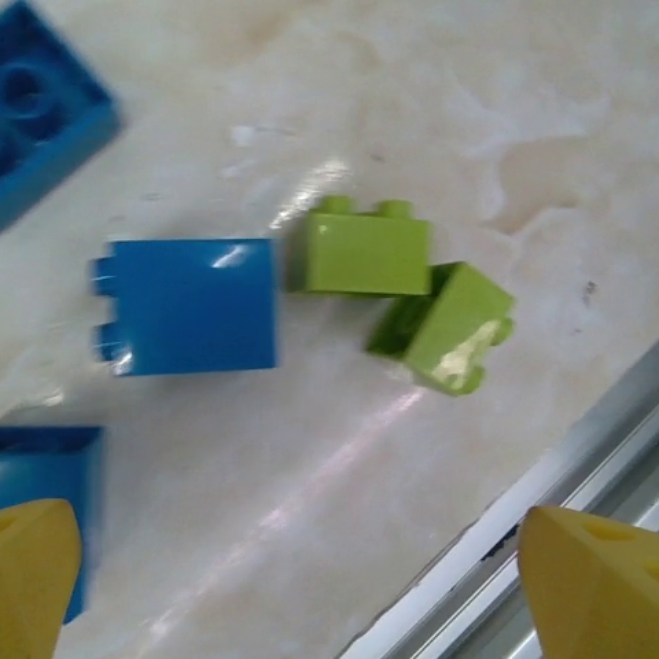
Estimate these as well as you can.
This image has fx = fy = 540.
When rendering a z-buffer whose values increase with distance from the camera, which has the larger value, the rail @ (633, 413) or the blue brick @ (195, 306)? The rail.
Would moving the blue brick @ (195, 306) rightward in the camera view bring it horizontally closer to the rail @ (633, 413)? Yes.
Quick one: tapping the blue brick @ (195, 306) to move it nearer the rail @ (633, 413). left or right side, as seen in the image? Left.
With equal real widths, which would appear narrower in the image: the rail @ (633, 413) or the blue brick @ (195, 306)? The rail.
